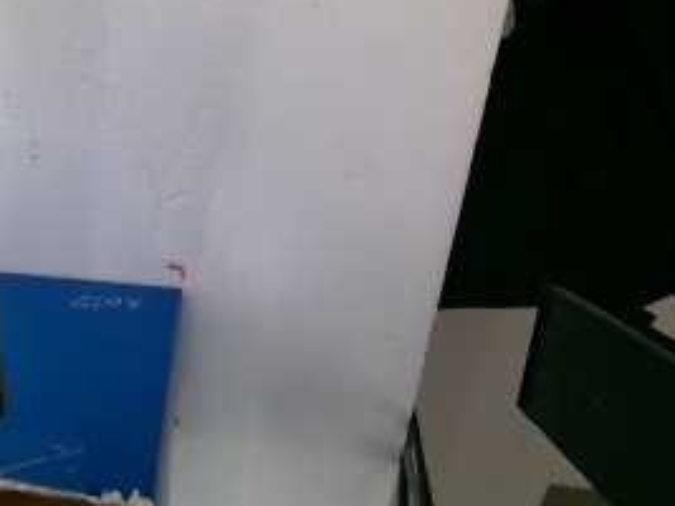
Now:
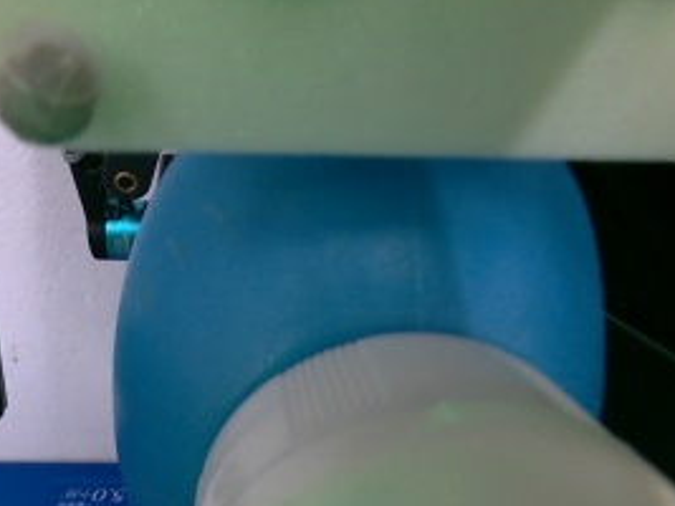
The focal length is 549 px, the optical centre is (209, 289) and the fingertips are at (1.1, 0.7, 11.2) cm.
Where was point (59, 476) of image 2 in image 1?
[71, 288]
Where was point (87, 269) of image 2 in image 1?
[124, 60]
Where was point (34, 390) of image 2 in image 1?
[51, 195]
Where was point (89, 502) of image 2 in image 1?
[104, 305]
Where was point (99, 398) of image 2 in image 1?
[124, 210]
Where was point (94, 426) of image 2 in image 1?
[114, 243]
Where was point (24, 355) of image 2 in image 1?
[45, 152]
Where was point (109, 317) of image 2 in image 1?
[142, 117]
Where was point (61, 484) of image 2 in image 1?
[75, 290]
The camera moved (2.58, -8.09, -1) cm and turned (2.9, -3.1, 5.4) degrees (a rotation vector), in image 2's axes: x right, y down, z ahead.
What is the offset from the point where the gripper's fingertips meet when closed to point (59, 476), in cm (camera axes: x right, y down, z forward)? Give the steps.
Match in image 1: (71, 288)
Lens distortion: small
Corrected for the turn = (71, 288) rotated by (-2.9, 3.1, -5.4) degrees = (104, 327)
Disparity in y = 327 − 476 = -149 px
Pixels from centre = 327 − 289 = 38 px
Depth = (focal length × move down − pixels from centre × move ahead) / disparity = (549 × (-8.09) − 38 × (-1)) / (-149) = (-4441.41 − (-38)) / (-149) = -4403.41 / (-149) = 29.6 cm
Right of the camera = (x − centre x) × depth / focal length = (59 − 209) × 29.6 / 549 = -8.1 cm
Down from the camera = (y − centre y) × depth / focal length = (476 − 289) × 29.6 / 549 = 10.1 cm
From the fingertips = (right, down, depth) − fingertips = (-8.1, 10.1, 29.6) − (1.1, 0.7, 11.2) = (-9.2, 9.4, 18.4) cm
If I closed now, would that point be between the fingertips? no
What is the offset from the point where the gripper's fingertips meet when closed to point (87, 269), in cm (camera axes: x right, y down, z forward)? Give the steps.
Match in image 1: (124, 60)
Lens distortion: small
Corrected for the turn = (124, 60) rotated by (-2.9, 3.1, -5.4) degrees = (136, 101)
Disparity in y = 101 − 269 = -168 px
Pixels from centre = 101 − 289 = -188 px
Depth = (focal length × move down − pixels from centre × move ahead) / disparity = (549 × (-8.09) − (-188) × (-1)) / (-168) = (-4441.41 − 188) / (-168) = -4629.41 / (-168) = 27.6 cm
Right of the camera = (x − centre x) × depth / focal length = (87 − 209) × 27.6 / 549 = -6.1 cm
Down from the camera = (y − centre y) × depth / focal length = (269 − 289) × 27.6 / 549 = -1.0 cm
From the fingertips = (right, down, depth) − fingertips = (-6.1, -1.0, 27.6) − (1.1, 0.7, 11.2) = (-7.2, -1.7, 16.4) cm
If I closed now, would that point be between the fingertips? no
